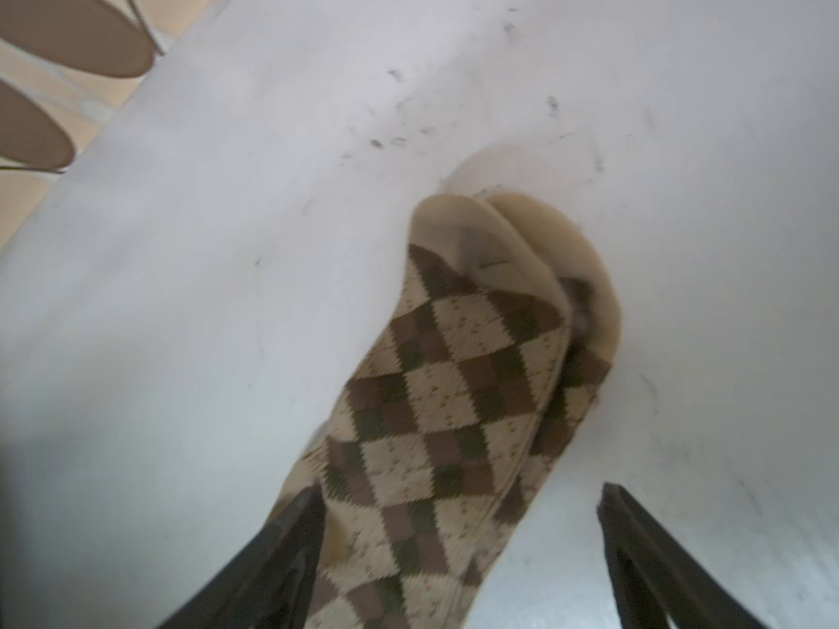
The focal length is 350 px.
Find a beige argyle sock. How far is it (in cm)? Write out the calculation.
Pixel: (468, 394)
Edge pixels: (350, 379), (547, 473)
Size in pixels = √((547 − 350)² + (473 − 379)²) = 218 px
Physical size ≈ 8.9 cm
Distance from the camera = focal length × physical size ÷ size in pixels = 350 × 8.9 ÷ 218 = 14.3 cm
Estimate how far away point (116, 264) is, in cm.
26.9
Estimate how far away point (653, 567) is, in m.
0.070
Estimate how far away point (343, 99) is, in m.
0.203
